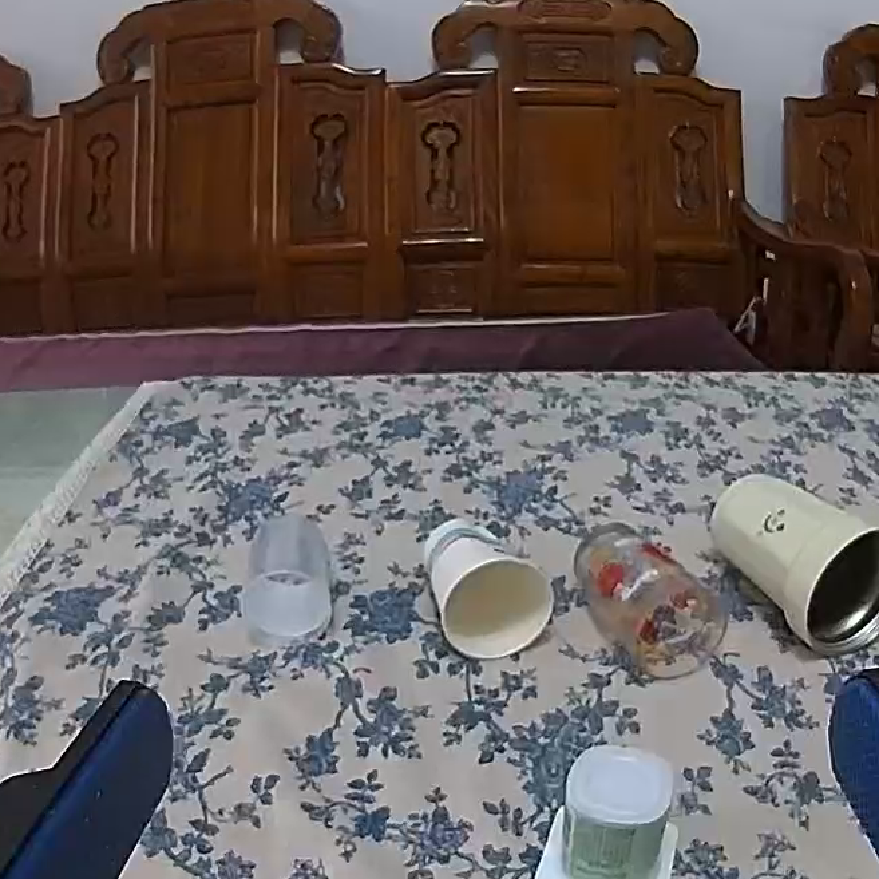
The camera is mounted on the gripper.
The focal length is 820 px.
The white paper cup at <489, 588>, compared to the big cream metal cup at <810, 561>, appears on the left side in the image.
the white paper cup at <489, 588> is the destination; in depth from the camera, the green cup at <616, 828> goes farther
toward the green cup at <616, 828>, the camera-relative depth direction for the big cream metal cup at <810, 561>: closer
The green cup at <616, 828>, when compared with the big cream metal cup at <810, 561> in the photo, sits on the left.
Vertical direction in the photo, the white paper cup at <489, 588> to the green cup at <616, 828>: down.
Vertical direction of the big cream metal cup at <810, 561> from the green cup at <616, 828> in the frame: up
